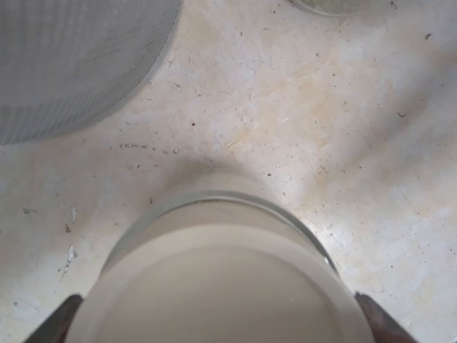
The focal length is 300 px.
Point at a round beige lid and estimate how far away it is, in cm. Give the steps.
Location: (209, 296)
Edges: (81, 306), (358, 306)
Size in pixels = 358 − 81 = 277 px
Physical size ≈ 6.9 cm
Distance from the camera = focal length × physical size / size in pixels = 300 × 6.9 / 277 = 7.5 cm
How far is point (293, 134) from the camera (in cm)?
19.1
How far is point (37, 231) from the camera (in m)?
0.178
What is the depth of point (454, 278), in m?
0.203
